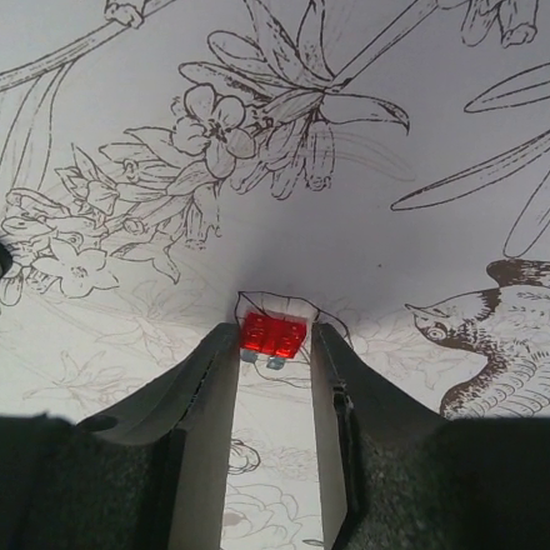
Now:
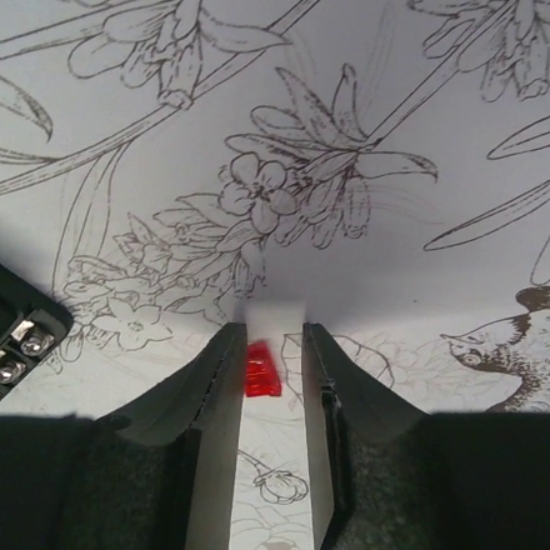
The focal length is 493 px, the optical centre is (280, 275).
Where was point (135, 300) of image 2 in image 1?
[79, 243]
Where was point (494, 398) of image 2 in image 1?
[457, 377]
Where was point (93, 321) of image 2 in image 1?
[33, 263]
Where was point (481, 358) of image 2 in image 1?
[447, 333]
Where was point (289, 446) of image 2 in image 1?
[241, 414]
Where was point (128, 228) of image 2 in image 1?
[71, 160]
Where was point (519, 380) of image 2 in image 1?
[485, 360]
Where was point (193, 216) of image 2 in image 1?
[142, 153]
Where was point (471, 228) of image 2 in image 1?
[443, 188]
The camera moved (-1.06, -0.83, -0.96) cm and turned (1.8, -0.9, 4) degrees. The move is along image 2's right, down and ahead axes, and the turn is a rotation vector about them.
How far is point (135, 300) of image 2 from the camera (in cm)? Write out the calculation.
In image 1: (79, 243)
Lens distortion: small
Corrected for the turn = (79, 243) rotated by (-1.8, 0.9, -4) degrees = (87, 272)
Shift in x = 87 − 135 = -48 px
Pixels from centre = 87 − 280 = -193 px
Depth = (focal length × move right − pixels from centre × move ahead) ÷ shift = (493 × (-1.06) − (-193) × (-0.96)) ÷ (-48) = (-522.58 − 185.28) ÷ (-48) = -707.86 ÷ (-48) = 14.7 cm
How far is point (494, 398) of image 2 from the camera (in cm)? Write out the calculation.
In image 1: (457, 377)
Lens distortion: small
Corrected for the turn = (457, 377) rotated by (-1.8, 0.9, -4) degrees = (474, 381)
Shift in x = 474 − 494 = -20 px
Pixels from centre = 474 − 280 = 194 px
Depth = (focal length × move right − pixels from centre × move ahead) ÷ shift = (493 × (-1.06) − 194 × (-0.96)) ÷ (-20) = (-522.58 − (-186.24)) ÷ (-20) = -336.34 ÷ (-20) = 16.8 cm
